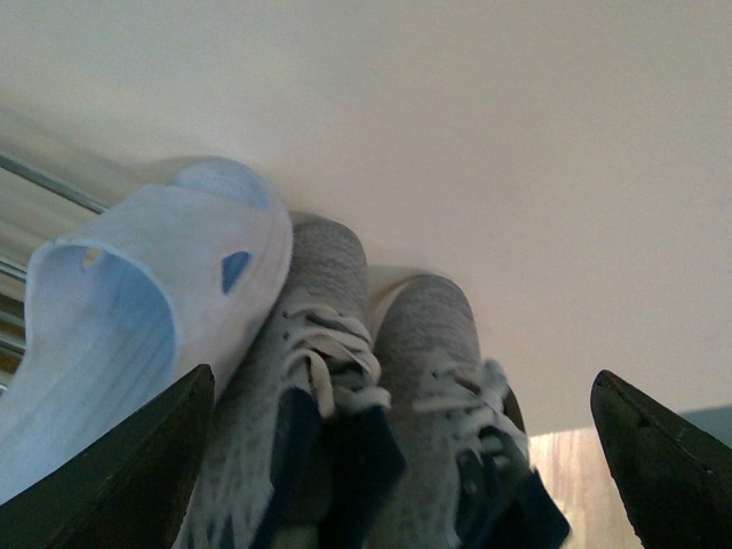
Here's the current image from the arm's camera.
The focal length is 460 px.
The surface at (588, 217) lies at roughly 27cm from the camera.
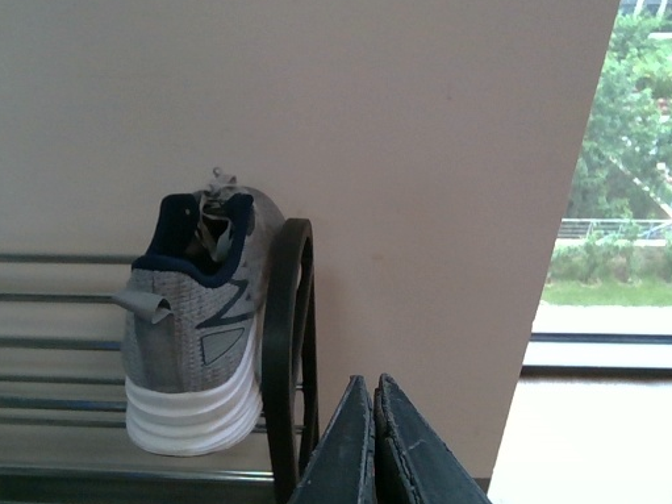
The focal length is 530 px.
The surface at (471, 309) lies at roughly 56cm from the camera.
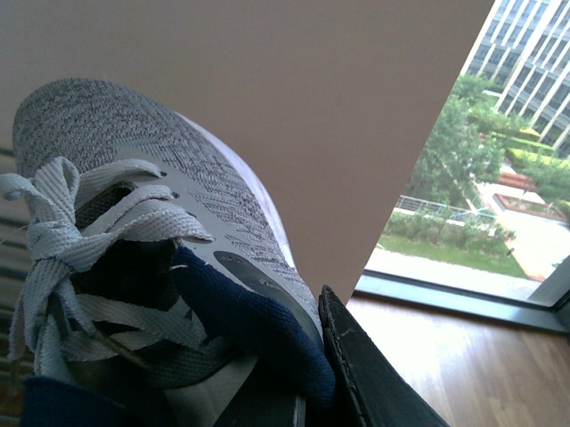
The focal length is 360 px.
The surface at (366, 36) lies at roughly 36cm from the camera.
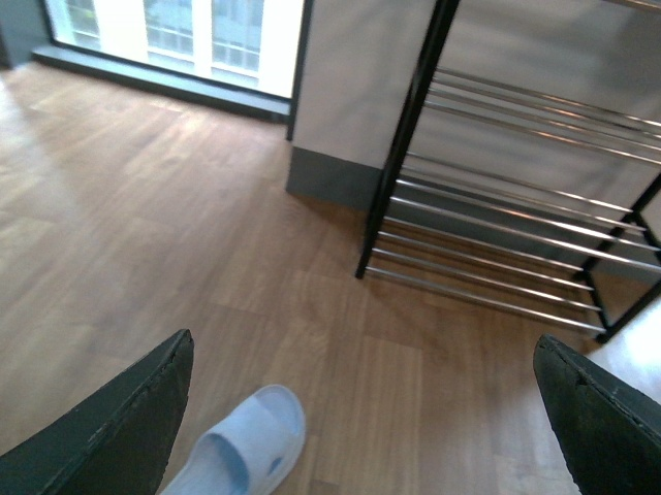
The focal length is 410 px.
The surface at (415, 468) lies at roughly 57cm from the camera.
